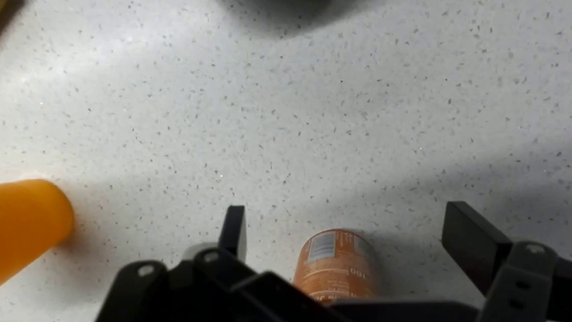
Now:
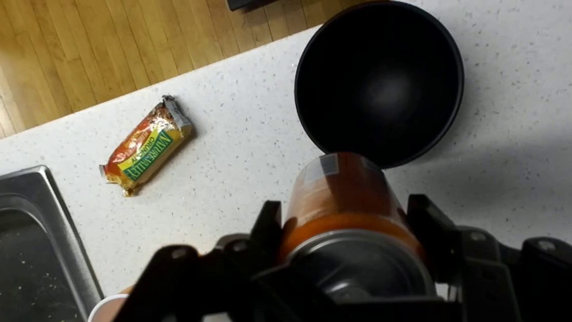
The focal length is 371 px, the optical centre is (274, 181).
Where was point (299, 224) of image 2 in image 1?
moved
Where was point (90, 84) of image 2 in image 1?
hidden
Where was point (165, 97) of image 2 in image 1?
out of view
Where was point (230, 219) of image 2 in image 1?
[79, 124]
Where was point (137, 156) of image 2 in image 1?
out of view
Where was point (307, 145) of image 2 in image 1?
[174, 4]
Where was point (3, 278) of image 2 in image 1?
out of view
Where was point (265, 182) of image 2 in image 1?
[122, 66]
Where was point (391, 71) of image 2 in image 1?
out of view
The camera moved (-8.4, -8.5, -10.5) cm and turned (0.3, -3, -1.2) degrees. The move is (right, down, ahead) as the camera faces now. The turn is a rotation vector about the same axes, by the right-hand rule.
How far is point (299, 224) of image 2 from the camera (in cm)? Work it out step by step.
Same point in image 1: it moved, so can't triangulate
Estimated depth ≈ 13.2 cm
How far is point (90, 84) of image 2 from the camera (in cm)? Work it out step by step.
Same point in image 1: hidden, so can't triangulate
Estimated depth ≈ 143.7 cm
